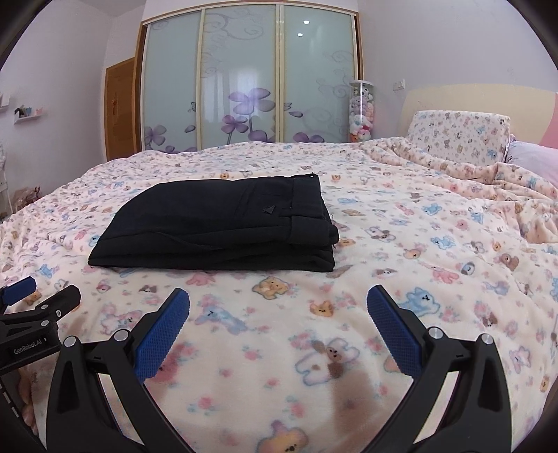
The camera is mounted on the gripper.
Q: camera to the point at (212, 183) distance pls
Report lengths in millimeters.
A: 363 millimeters
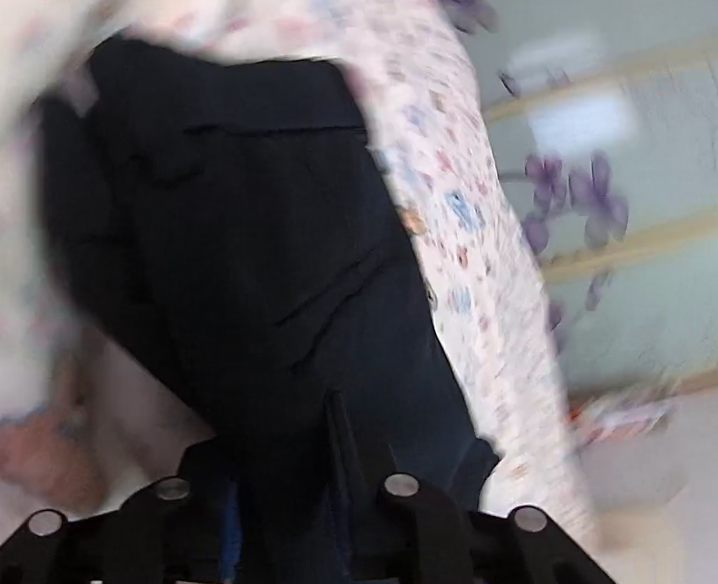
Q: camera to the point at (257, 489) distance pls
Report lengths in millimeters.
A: 114 millimeters
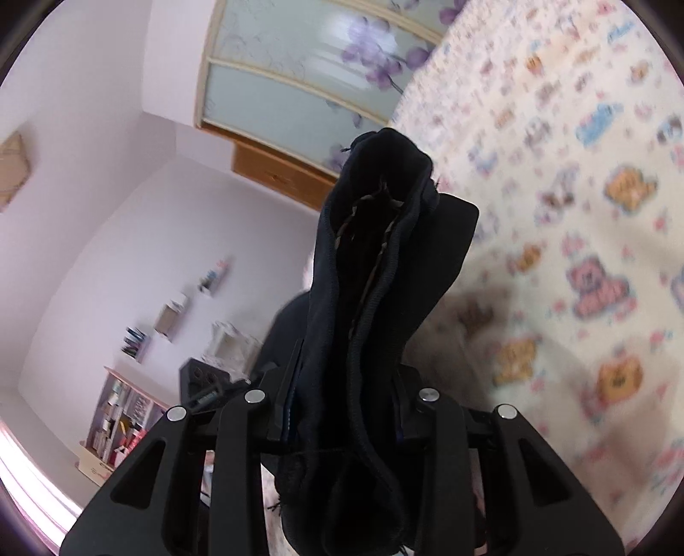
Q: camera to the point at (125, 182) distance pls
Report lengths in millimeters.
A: 2444 millimeters
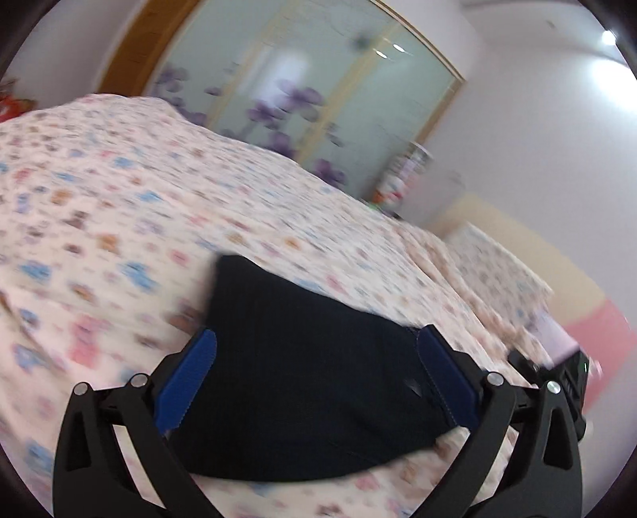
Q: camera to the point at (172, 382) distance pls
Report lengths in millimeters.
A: 66 millimeters
